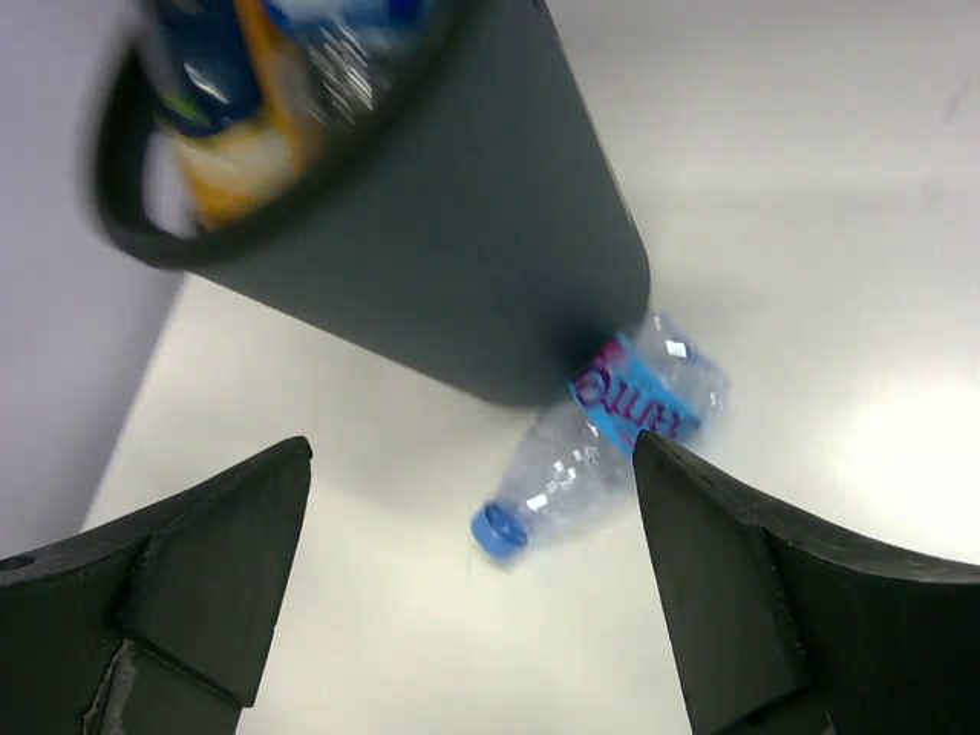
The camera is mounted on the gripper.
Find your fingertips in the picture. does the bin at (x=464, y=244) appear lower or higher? higher
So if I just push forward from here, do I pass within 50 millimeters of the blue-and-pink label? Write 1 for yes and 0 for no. 0
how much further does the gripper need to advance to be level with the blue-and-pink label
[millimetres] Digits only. 95
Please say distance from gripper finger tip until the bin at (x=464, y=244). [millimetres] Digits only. 98
